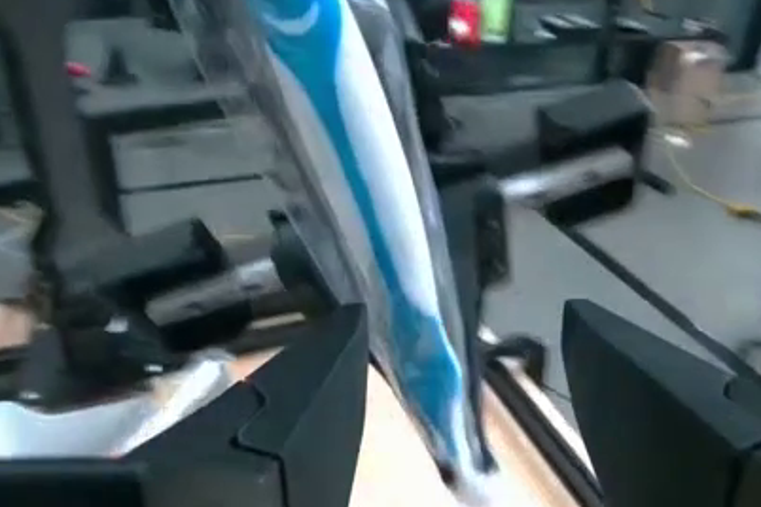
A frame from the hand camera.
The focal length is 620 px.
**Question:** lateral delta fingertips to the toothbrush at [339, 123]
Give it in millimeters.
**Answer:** Left by 26 millimeters

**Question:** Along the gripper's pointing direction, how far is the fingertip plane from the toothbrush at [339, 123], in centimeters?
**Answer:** 2.6 centimeters

